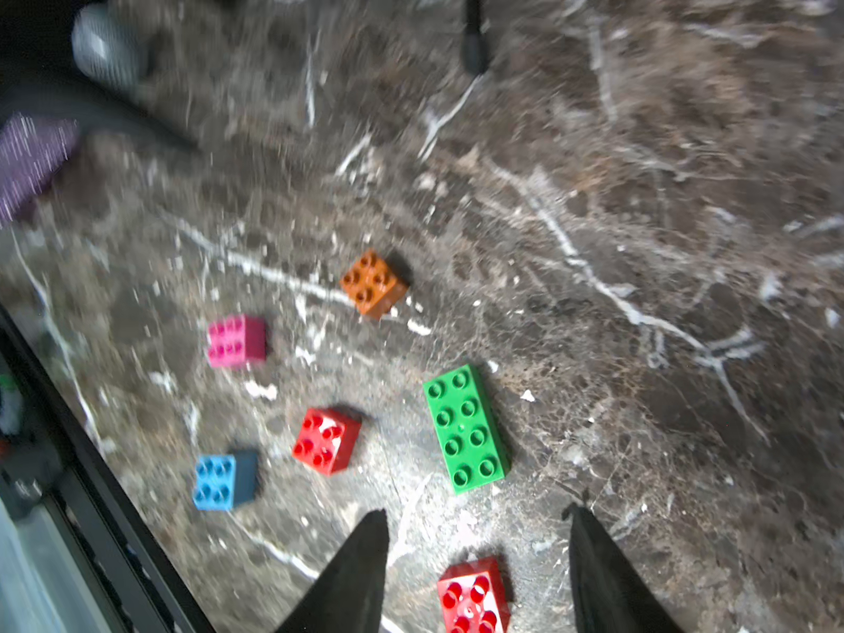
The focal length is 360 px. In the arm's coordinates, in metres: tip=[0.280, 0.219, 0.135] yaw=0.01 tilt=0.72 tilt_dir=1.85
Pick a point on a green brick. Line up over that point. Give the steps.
Green brick: at (478, 464)
Going straight down, the gripper lands at: (520, 464)
Offset right in the picture ~ -0.022 m
Offset up in the picture ~ 0.001 m
Picture right, in the arm's axes = (cos(yaw), sin(yaw)) = (cos(0.01), sin(0.01)) = (1.000, 0.010)
Picture up, in the arm's axes = (-sin(yaw), cos(yaw)) = (-0.010, 1.000)
Move = offset right * picture right + offset up * picture up = -0.022 * (1.000, 0.010) + 0.001 * (-0.010, 1.000) = (-0.022, 0.001) m
Goal = tip + move = (0.280, 0.219) + (-0.022, 0.001) = (0.258, 0.220) m
Length of the move = sqrt((-0.022)**2 + 0.001**2) = 0.022 m
Lined up to begin with (within 0.02 m)? 0.022 >= 0.02, so no
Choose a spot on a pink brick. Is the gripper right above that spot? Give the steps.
Pink brick: at (239, 333)
Going straight down, the gripper lands at: (520, 464)
Offset right in the picture ~ -0.204 m
Offset up in the picture ~ 0.081 m
Picture right, in the arm's axes = (cos(yaw), sin(yaw)) = (cos(0.01), sin(0.01)) = (1.000, 0.010)
Picture up, in the arm's axes = (-sin(yaw), cos(yaw)) = (-0.010, 1.000)
Move = offset right * picture right + offset up * picture up = -0.204 * (1.000, 0.010) + 0.081 * (-0.010, 1.000) = (-0.205, 0.079) m
Goal = tip + move = (0.280, 0.219) + (-0.205, 0.079) = (0.075, 0.298) m
Length of the move = sqrt((-0.205)**2 + 0.079**2) = 0.220 m
Lined up (within 0.02 m)? 0.220 >= 0.02, so no
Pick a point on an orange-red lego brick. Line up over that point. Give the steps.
Orange-red lego brick: at (372, 284)
Going straight down, the gripper lands at: (520, 464)
Offset right in the picture ~ -0.095 m
Offset up in the picture ~ 0.107 m
Picture right, in the arm's axes = (cos(yaw), sin(yaw)) = (cos(0.01), sin(0.01)) = (1.000, 0.010)
Picture up, in the arm's axes = (-sin(yaw), cos(yaw)) = (-0.010, 1.000)
Move = offset right * picture right + offset up * picture up = -0.095 * (1.000, 0.010) + 0.107 * (-0.010, 1.000) = (-0.096, 0.106) m
Goal = tip + move = (0.280, 0.219) + (-0.096, 0.106) = (0.184, 0.325) m
Length of the move = sqrt((-0.096)**2 + 0.106**2) = 0.143 m
Lined up to begin with (within 0.02 m)? 0.143 >= 0.02, so no
